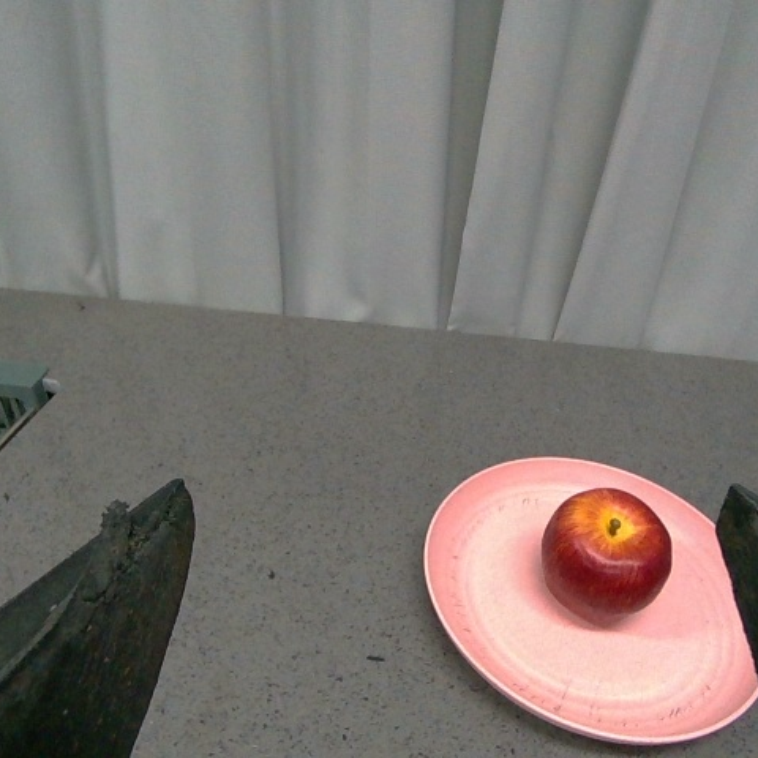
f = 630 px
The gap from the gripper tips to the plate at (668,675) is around 0.362 m.
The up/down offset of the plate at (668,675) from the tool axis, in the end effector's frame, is 0.279 m down.
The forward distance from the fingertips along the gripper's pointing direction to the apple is 0.207 m.
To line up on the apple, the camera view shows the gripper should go down.
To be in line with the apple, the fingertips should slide 0.121 m to the right.
